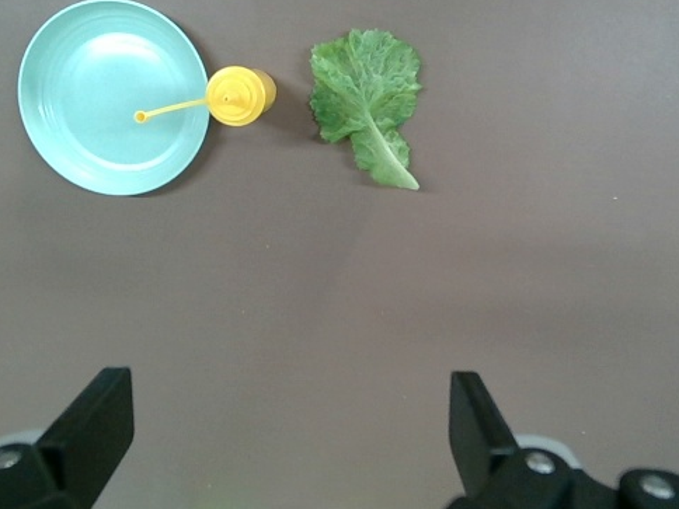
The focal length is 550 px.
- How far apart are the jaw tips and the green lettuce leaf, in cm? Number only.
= 42.0
